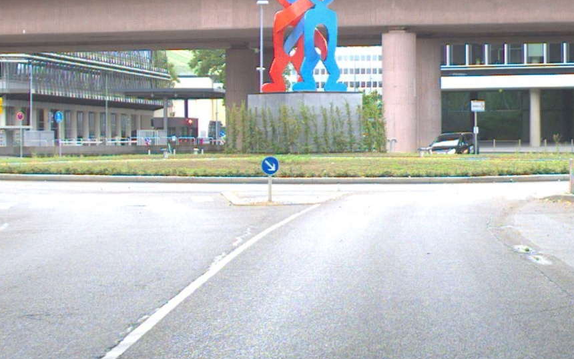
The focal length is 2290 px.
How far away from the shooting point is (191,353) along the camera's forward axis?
52.7ft

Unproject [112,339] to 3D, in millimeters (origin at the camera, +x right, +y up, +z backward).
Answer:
(-1304, -1192, -17215)

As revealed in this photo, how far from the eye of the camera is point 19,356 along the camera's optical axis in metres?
16.0

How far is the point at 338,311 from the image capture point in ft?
66.6

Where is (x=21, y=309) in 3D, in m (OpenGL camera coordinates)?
(-2.41, -1.18, -20.90)

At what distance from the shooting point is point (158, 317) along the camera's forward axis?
19313 millimetres

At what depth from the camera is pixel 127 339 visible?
17.1 meters

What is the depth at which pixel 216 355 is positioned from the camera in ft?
52.7

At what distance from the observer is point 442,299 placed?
21745 millimetres

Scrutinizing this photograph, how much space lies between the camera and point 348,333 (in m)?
17.9

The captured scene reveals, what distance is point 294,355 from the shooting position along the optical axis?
1612 cm

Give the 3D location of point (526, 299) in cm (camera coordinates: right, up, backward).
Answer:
(235, -117, -2238)
